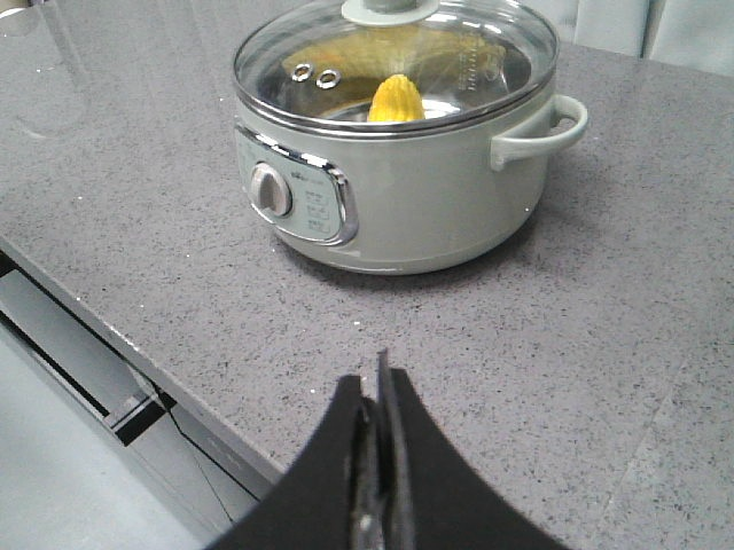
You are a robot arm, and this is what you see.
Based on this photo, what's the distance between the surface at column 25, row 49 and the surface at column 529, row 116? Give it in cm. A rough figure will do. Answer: Looks like 82 cm.
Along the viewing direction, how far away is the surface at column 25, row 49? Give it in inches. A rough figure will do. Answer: 34 in or so.
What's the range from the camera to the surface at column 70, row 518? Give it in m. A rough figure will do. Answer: I'd estimate 0.94 m.
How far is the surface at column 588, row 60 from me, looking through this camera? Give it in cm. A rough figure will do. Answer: I'd estimate 68 cm.
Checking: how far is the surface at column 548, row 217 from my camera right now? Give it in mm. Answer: About 479 mm.
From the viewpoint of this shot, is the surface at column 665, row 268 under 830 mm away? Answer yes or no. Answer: Yes.
